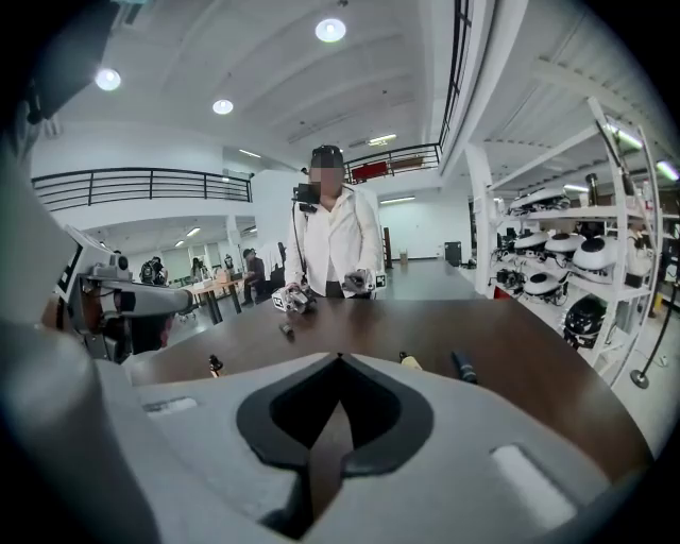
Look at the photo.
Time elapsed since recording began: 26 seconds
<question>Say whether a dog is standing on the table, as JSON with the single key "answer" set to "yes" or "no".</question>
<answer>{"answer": "no"}</answer>
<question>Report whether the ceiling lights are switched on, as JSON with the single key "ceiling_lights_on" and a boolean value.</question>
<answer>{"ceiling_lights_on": true}</answer>
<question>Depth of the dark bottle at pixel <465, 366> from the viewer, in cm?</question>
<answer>24cm</answer>
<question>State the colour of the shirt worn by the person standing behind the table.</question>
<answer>The person's shirt is white.</answer>
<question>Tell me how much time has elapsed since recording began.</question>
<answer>26 seconds have elapsed since recording began.</answer>
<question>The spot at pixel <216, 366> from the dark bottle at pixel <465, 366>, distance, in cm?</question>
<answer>50cm</answer>
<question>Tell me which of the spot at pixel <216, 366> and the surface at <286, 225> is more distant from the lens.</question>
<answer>The surface at <286, 225></answer>
